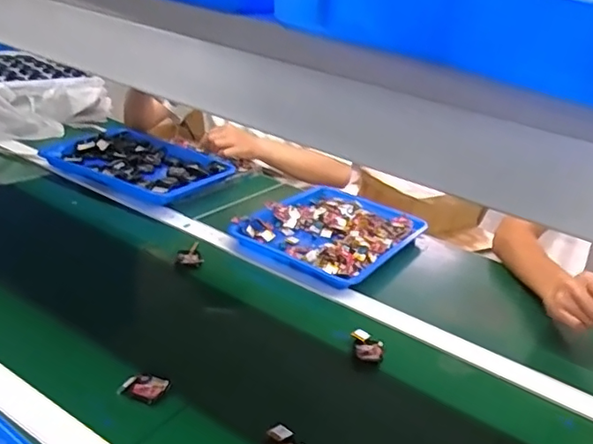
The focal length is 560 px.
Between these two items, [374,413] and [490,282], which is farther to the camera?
[490,282]

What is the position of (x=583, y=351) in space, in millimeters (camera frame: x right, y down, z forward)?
(427, 194, 824)

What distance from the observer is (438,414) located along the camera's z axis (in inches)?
27.01

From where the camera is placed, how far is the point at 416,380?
0.691m

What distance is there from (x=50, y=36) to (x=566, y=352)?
781 mm

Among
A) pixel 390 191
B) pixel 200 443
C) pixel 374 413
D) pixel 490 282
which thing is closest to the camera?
pixel 200 443

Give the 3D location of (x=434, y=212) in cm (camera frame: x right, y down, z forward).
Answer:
(54.9, -2.9, 226.1)

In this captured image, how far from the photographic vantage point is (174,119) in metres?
1.320

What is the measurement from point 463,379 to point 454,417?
1.95 inches

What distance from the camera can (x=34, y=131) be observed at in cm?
119.8

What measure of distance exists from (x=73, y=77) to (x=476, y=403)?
42.30 inches

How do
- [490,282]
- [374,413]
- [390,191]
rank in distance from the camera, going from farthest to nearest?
1. [390,191]
2. [490,282]
3. [374,413]

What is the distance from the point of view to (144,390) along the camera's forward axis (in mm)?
590

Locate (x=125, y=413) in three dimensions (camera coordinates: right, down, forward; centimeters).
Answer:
(-18.1, 20.4, 57.1)

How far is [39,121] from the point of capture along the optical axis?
1214mm

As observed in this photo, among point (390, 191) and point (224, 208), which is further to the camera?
point (390, 191)

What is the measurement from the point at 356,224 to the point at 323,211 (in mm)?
74

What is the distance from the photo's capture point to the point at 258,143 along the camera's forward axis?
3.813 ft

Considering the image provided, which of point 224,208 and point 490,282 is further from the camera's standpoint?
point 224,208

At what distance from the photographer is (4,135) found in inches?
48.81

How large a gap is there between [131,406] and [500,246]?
0.660 metres

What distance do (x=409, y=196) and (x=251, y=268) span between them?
163.9cm

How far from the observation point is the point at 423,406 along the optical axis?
2.249ft
